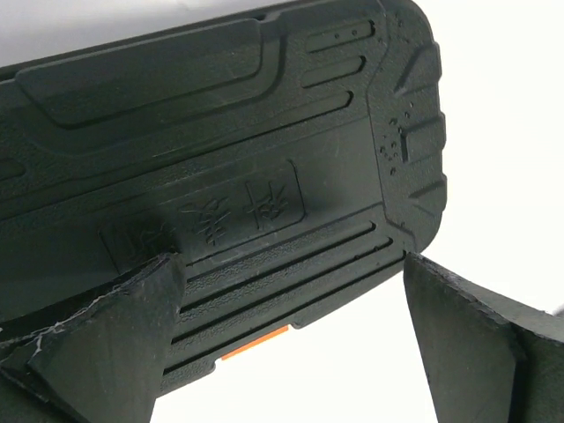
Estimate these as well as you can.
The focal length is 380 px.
1. Determine whether pixel (319, 382) is located at a distance greater than 40 cm from the camera. (Y/N)
N
2. Of pixel (104, 366) and pixel (242, 129), is the latter farther from the camera? (Y/N)
Y
3. Quick check: how far is pixel (242, 129) from pixel (304, 55)?
3.9 cm
4. Tell me how far it is between pixel (214, 222) and pixel (553, 389).
12.8 cm
5. How far are pixel (319, 382) and pixel (104, 366) from each other?
24.6 cm
6. Pixel (553, 389) is how far from the camera?
6.7 cm
7. What is the depth value of pixel (304, 55)?
16.2 cm
